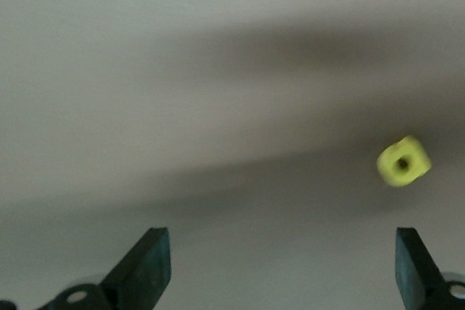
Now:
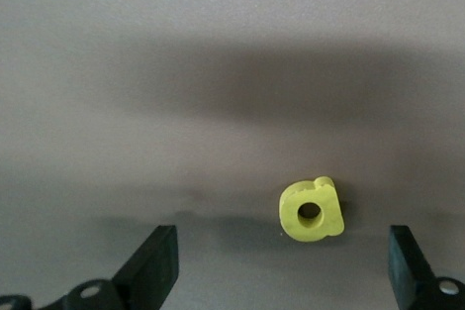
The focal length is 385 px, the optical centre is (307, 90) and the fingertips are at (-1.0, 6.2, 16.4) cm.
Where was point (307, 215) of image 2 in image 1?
[403, 166]
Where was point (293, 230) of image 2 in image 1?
[394, 179]
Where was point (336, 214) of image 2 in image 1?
[422, 158]
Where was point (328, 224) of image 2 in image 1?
[418, 167]
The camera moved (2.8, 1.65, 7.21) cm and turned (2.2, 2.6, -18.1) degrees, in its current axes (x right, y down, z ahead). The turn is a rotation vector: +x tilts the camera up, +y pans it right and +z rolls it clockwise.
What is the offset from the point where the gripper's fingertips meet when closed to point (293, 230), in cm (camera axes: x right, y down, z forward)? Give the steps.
Match in image 1: (394, 179)
Lens distortion: small
With the camera's turn undone = (394, 179) rotated by (-2.2, -2.6, 18.1) degrees = (343, 214)
Disparity in x = 343 − 293 = 50 px
Pixels from centre = 343 − 307 = 36 px
Depth = (focal length × move right − pixels from centre × move ahead) ÷ disparity = (385 × 2.8 − 36 × 7.21) ÷ 50 = (1078 − 259.56) ÷ 50 = 818.44 ÷ 50 = 16.4 cm
Right of the camera = (x − centre x) × depth ÷ focal length = (293 − 307) × 16.4 ÷ 385 = -0.6 cm
Down from the camera = (y − centre y) × depth ÷ focal length = (230 − 90) × 16.4 ÷ 385 = 6.0 cm
Offset = (right, down, depth) − fingertips = (-0.6, 6.0, 16.4) − (-1.0, 6.2, 16.4) = (0.4, -0.2, 0.0) cm
If I closed now, would that point be between the fingertips? yes
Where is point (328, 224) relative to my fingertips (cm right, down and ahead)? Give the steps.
Match in image 1: (418, 167)
Lens distortion: small
With the camera's turn undone = (418, 167) rotated by (-2.2, -2.6, 18.1) degrees = (369, 209)
Disparity in x = 369 − 328 = 41 px
Pixels from centre = 369 − 307 = 62 px
Depth = (focal length × move right − pixels from centre × move ahead) ÷ disparity = (385 × 2.8 − 62 × 7.21) ÷ 41 = (1078 − 447.02) ÷ 41 = 630.98 ÷ 41 = 15.4 cm
Right of the camera = (x − centre x) × depth ÷ focal length = (328 − 307) × 15.4 ÷ 385 = 0.8 cm
Down from the camera = (y − centre y) × depth ÷ focal length = (224 − 90) × 15.4 ÷ 385 = 5.4 cm
Offset = (right, down, depth) − fingertips = (0.8, 5.4, 15.4) − (-1.0, 6.2, 16.4) = (1.8, -0.8, -1.0) cm
If I closed now, would that point be between the fingertips? yes
